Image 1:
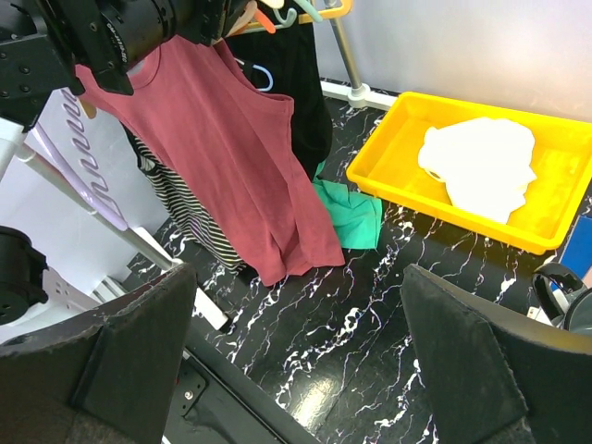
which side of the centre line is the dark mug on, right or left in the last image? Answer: right
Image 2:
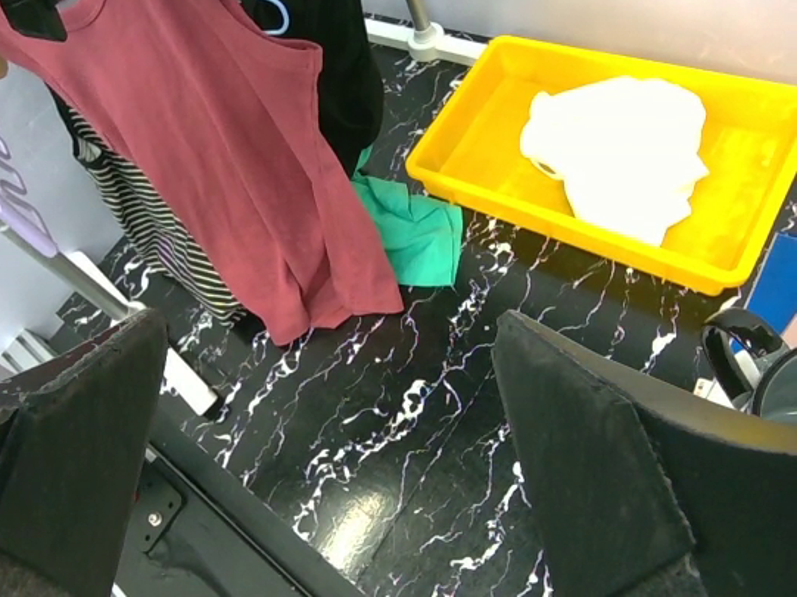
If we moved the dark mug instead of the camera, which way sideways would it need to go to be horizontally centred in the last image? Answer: left
